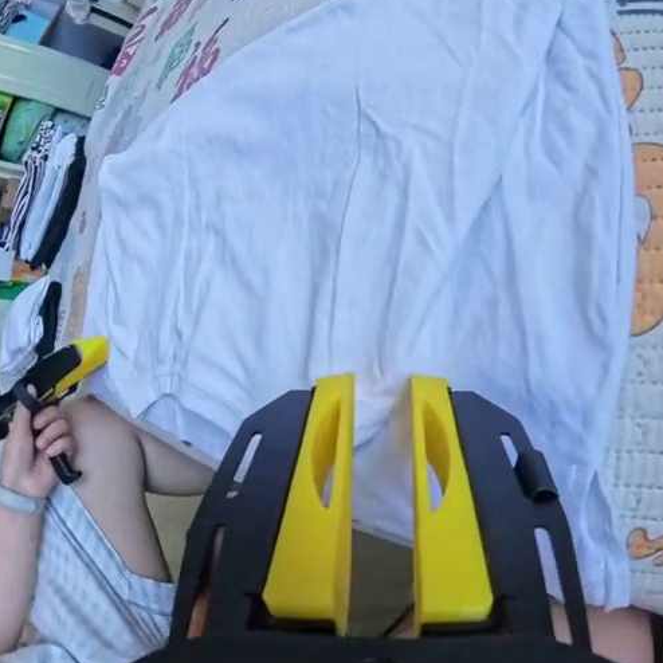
Please determine whether the surface at 462,609 is closer to the camera than the surface at 130,423. Yes or no?
Yes
The surface at 348,258 — depth?
About 18.4 cm
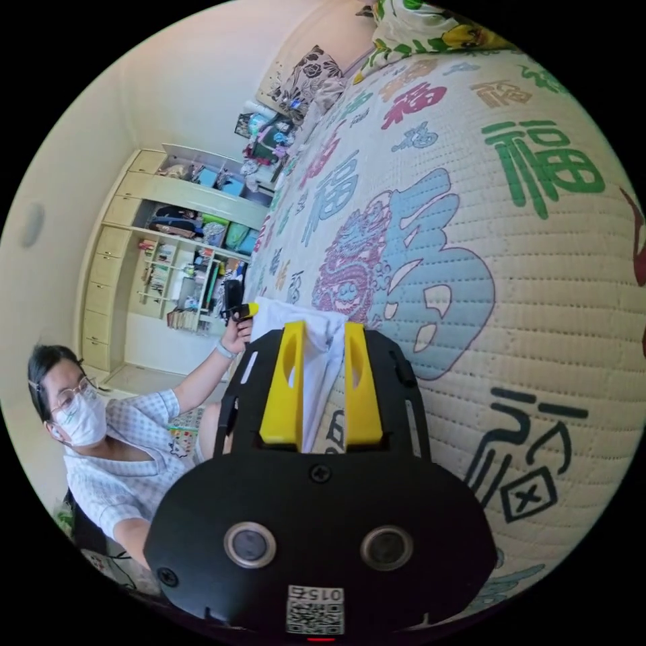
Please determine whether the surface at 281,272 is closer to the camera than the surface at 200,315. Yes or no?
Yes
The surface at 424,357 — depth?
About 10.1 cm
